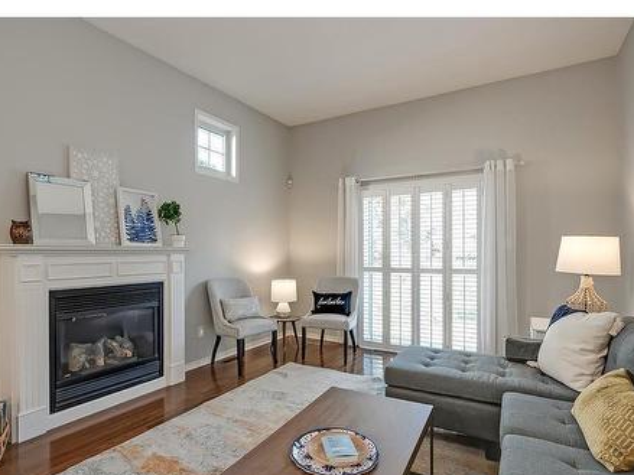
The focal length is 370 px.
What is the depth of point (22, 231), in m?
2.527
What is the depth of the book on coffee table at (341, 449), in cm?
150.9
